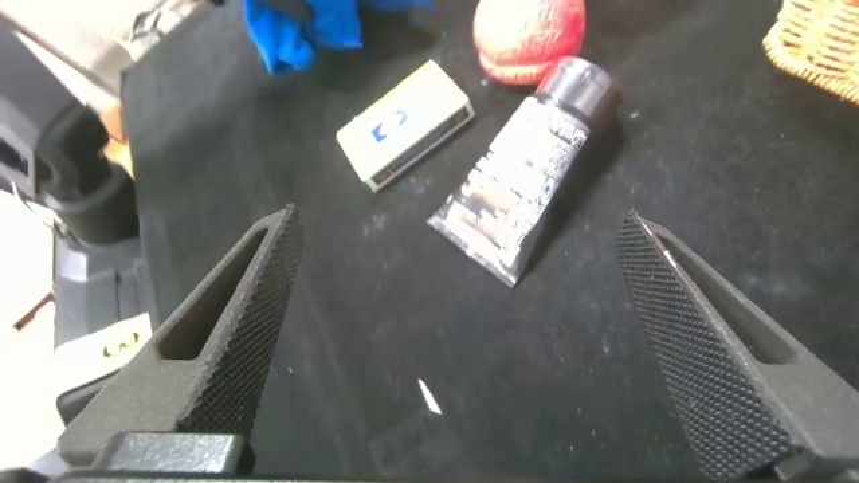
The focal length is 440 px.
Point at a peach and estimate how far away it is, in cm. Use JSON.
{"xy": [529, 32], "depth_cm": 26.7}
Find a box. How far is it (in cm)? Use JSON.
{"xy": [401, 121], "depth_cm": 33.1}
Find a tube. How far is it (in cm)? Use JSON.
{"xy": [528, 192], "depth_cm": 25.0}
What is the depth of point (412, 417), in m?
0.248
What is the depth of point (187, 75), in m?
0.558
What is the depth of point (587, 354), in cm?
22.3
